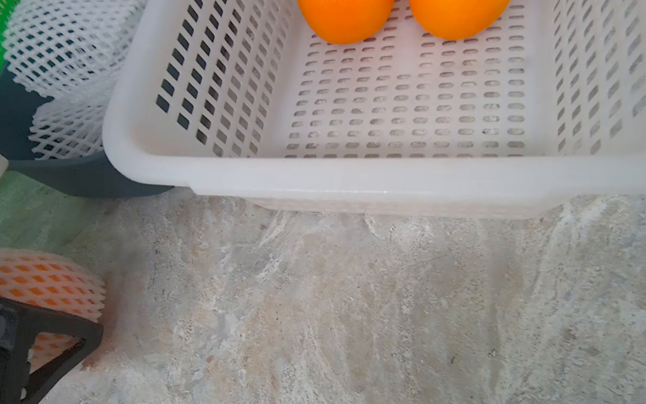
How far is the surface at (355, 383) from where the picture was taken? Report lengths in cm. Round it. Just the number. 21
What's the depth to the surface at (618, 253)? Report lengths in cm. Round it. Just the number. 20
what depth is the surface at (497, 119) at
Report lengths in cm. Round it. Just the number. 25
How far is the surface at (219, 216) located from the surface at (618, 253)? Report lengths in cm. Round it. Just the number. 27
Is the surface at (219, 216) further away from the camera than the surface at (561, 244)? Yes
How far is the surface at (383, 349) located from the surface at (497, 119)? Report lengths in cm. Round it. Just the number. 17
